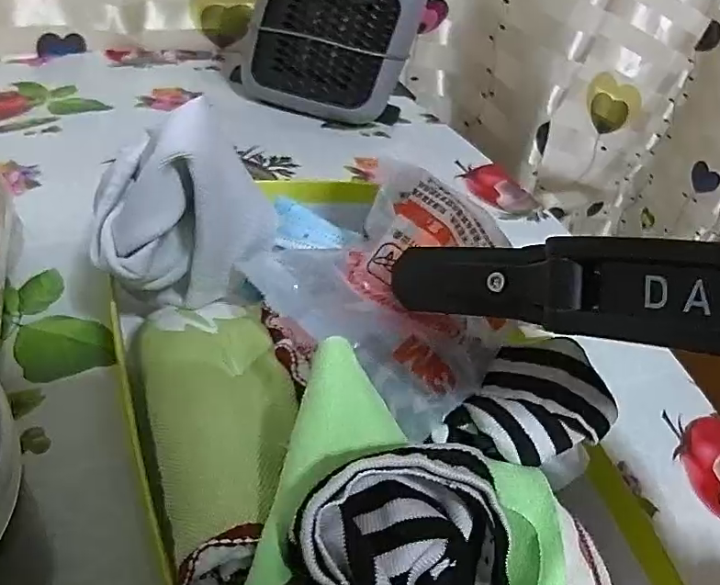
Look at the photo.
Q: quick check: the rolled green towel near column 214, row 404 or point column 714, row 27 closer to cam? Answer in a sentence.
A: Between the rolled green towel near column 214, row 404 and point column 714, row 27, the lens is nearest to the rolled green towel near column 214, row 404.
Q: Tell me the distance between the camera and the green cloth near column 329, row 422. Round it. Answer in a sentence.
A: From the lens, the green cloth near column 329, row 422 is about 0.12 meters away.
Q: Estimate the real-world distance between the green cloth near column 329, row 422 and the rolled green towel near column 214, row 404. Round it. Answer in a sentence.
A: The real-world distance between the green cloth near column 329, row 422 and the rolled green towel near column 214, row 404 is approximately 0.04 meters.
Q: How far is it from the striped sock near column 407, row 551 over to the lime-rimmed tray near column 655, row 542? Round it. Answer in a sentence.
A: The distance from the striped sock near column 407, row 551 to the lime-rimmed tray near column 655, row 542 is 0.12 meters.
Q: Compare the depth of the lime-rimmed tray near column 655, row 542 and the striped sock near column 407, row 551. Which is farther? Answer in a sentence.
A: For the lime-rimmed tray near column 655, row 542 versus the striped sock near column 407, row 551, the deeper object is the lime-rimmed tray.
